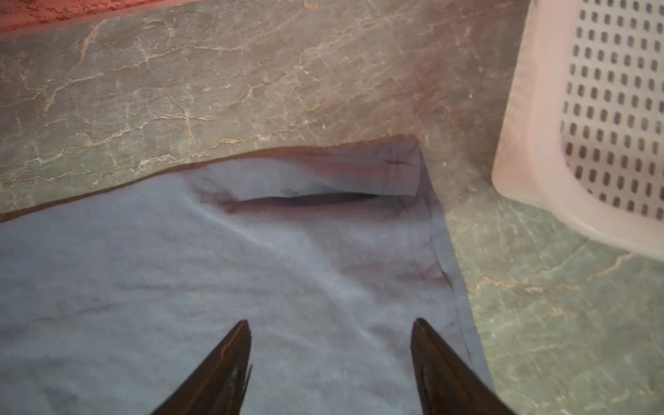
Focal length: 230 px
How far back from the lens is the white perforated basket at (592, 107)? Report lengths in millimeters. Answer in a sentence. It's about 186 millimetres away.
How much further away from here is the point at (208, 203) than the point at (384, 335)? Report lengths in millimeters. Answer in a sentence. I'd say 32 millimetres.
Estimate the distance from the camera to the point at (120, 189). Report lengths in millimeters. Tell me briefly. Looks like 231 millimetres.
How far does the point at (468, 247) lie from the point of view of this shot? Report lengths in millimeters. Tell me briefly. 189 millimetres from the camera.
